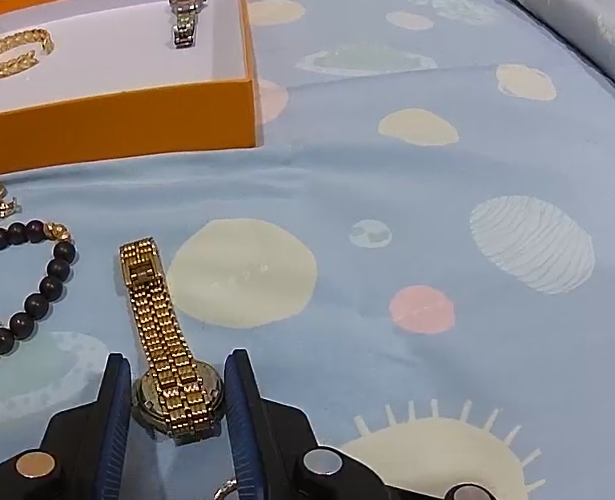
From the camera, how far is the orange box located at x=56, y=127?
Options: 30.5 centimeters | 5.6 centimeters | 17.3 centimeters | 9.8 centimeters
17.3 centimeters
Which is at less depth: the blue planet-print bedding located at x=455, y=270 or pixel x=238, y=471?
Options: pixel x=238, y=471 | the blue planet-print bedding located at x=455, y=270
pixel x=238, y=471
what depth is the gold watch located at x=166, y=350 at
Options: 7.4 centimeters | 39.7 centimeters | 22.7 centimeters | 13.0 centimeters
13.0 centimeters
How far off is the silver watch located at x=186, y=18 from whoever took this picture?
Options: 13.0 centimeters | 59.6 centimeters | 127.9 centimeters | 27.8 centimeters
27.8 centimeters
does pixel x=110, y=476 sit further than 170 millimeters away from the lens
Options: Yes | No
No
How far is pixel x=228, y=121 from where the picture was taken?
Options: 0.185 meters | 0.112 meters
0.185 meters
